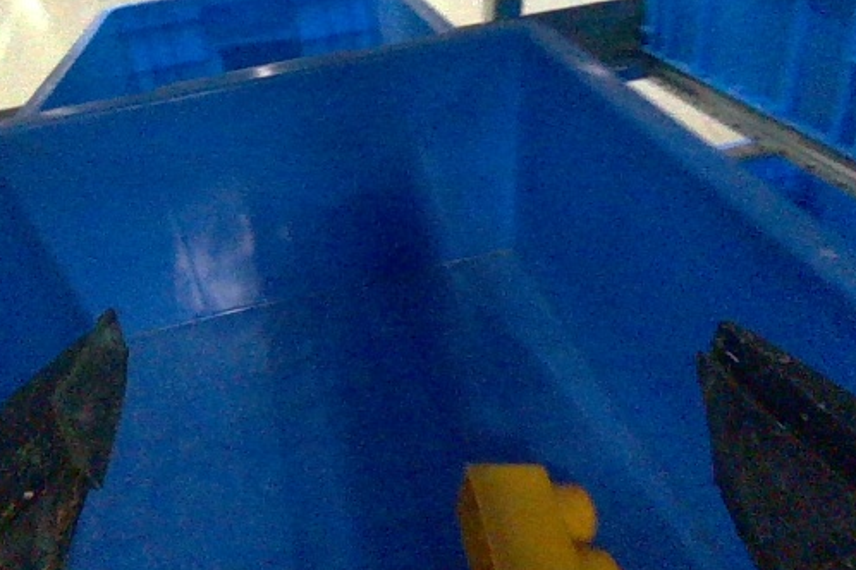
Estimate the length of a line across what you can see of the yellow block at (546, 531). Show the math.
True size ~ 5.5 cm
Edges: (463, 531), (595, 531)
Apparent size = 595 - 463 = 132 px
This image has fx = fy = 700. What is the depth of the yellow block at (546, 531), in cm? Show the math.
Distance = focal length * true size / apparent size = 700 * 5.5 / 132 = 29.2 cm
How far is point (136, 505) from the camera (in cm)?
37.6
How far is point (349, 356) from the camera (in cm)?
44.2
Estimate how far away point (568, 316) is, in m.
0.42
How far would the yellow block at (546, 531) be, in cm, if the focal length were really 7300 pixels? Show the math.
Distance = focal length * true size / apparent size = 7300 * 5.5 / 132 = 304.2 cm
